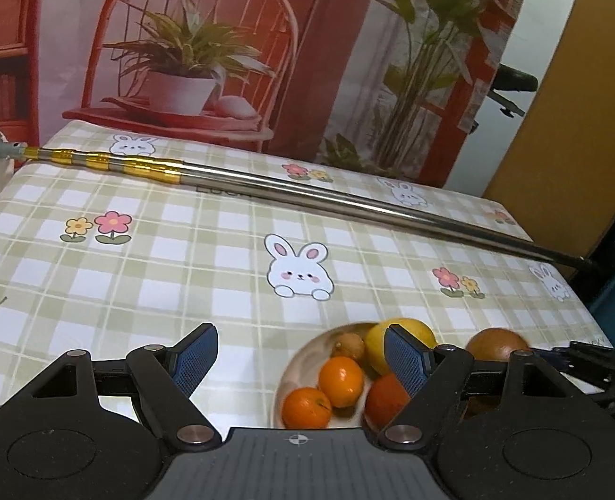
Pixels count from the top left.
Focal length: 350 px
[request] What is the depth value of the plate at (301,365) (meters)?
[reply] 0.275 meters.
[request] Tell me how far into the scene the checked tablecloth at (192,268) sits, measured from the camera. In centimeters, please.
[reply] 34.5 centimeters.
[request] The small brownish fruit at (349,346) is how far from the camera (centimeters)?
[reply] 29.8 centimeters.
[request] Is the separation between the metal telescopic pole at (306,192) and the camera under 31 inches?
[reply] Yep.
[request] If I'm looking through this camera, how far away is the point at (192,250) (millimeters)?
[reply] 364 millimeters.
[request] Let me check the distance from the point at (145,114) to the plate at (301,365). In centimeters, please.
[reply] 73.9 centimeters.
